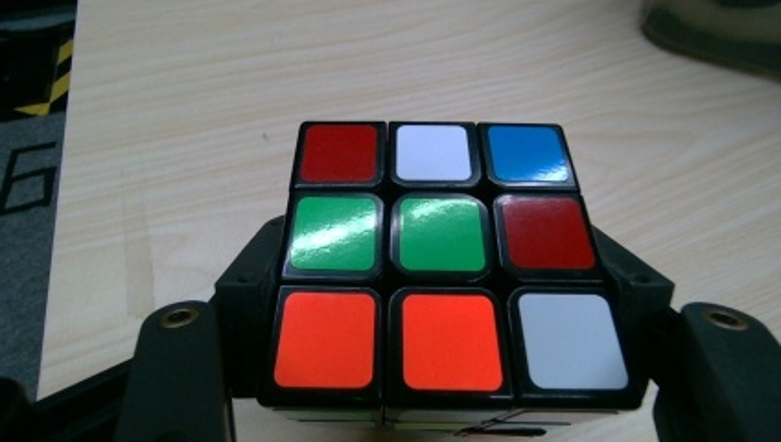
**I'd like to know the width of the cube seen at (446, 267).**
0.6 in

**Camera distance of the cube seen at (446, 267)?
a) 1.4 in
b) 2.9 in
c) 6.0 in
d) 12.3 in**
b) 2.9 in

